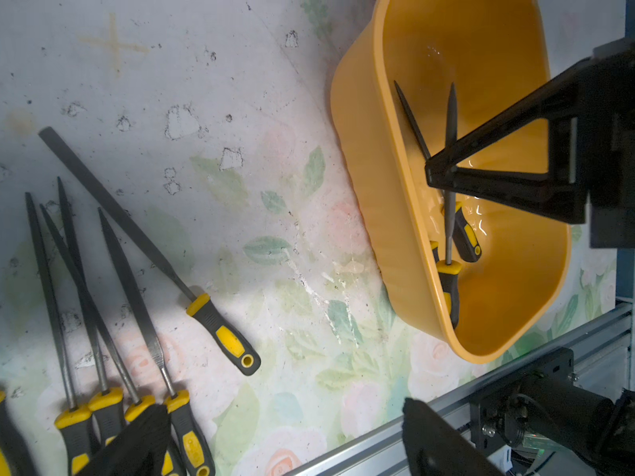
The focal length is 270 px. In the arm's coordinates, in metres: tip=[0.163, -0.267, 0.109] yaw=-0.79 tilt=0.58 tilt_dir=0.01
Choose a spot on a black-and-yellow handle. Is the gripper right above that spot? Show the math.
Black-and-yellow handle: pixel (236, 348)
Going straight down, the gripper lands at: (231, 325)
Gap right in the image: about 0.002 m
Gap up in the image: about -0.013 m
Image right, in the arm's axes = (cos(yaw), sin(yaw)) = (cos(-0.79), sin(-0.79)) = (0.704, -0.710)
Image up, in the arm's axes = (-sin(yaw), cos(yaw)) = (0.710, 0.704)
Move = gap right * image right + gap up * image up = 0.002 * (0.704, -0.710) + (-0.013) * (0.710, 0.704) = (-0.008, -0.011) m
Goal = tip + move = (0.163, -0.267) + (-0.008, -0.011) = (0.155, -0.278) m
Distance to move = sqrt((-0.008)^2 + (-0.011)^2) = 0.014 m
Lined up (within 0.02 m)? 0.014 < 0.02, so yes
